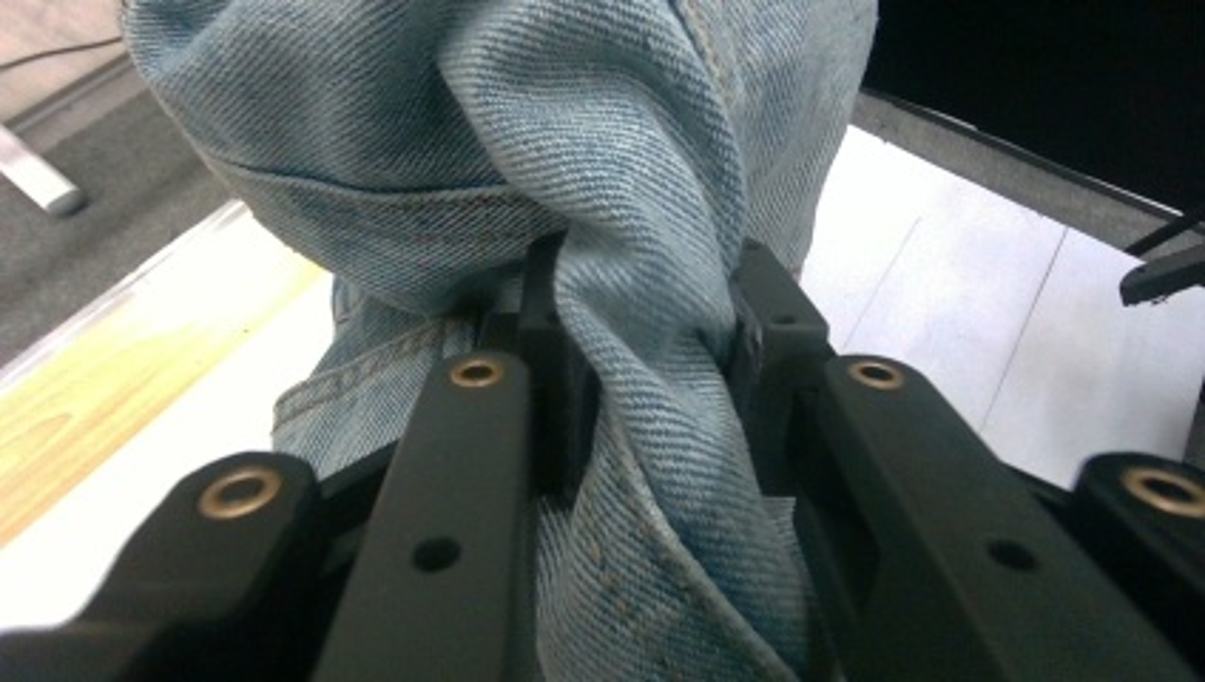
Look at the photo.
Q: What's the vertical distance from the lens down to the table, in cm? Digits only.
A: 34
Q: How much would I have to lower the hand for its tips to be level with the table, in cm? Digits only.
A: 25
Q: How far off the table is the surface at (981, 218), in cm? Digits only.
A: 0
